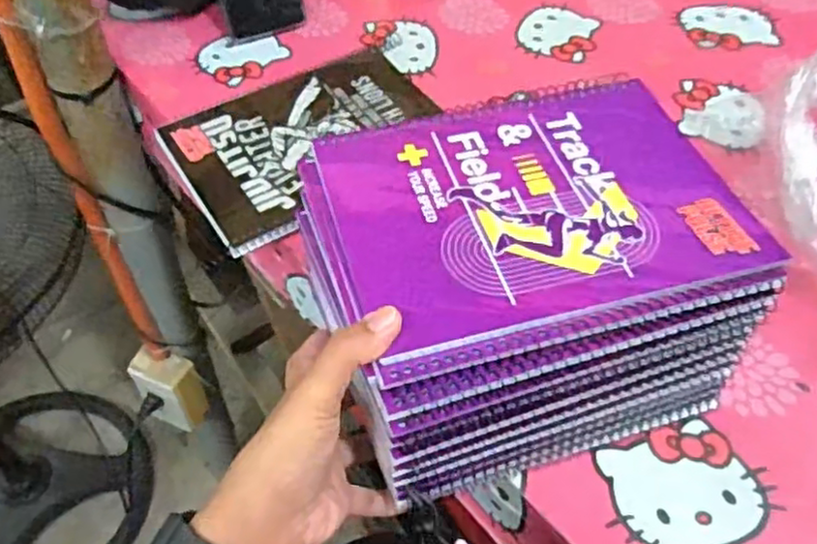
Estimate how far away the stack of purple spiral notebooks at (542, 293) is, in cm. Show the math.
Edges: (355, 384), (787, 253)
Real size ~ 24.9 cm
Apparent size = sqrt((787 - 355)**2 + (384 - 253)**2) = 451 px
Focal length ~ 690 px
Distance = focal length * real size / apparent size = 690 * 24.9 / 451 = 38.1 cm
